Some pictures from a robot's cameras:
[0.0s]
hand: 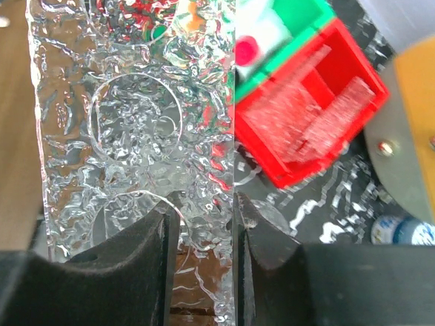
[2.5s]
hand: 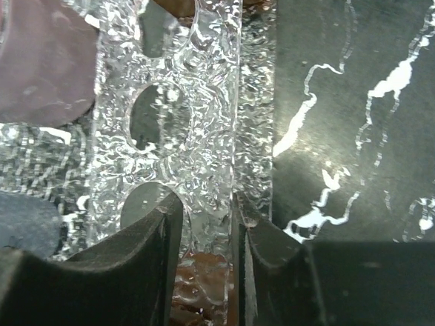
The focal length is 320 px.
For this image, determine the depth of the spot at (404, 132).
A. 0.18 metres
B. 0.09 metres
A.

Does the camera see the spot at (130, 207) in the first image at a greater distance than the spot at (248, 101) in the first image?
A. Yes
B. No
B.

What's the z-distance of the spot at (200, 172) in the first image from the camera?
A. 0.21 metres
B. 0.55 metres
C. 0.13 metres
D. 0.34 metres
C.

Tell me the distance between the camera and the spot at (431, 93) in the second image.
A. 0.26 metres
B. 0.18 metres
B.

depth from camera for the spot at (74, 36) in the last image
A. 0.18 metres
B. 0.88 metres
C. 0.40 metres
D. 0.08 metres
A.

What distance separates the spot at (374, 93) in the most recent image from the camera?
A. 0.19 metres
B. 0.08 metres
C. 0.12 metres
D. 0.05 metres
A.

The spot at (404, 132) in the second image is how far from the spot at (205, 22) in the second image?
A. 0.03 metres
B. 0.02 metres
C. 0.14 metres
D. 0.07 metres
C.

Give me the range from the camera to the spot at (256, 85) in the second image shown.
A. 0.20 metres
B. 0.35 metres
A.

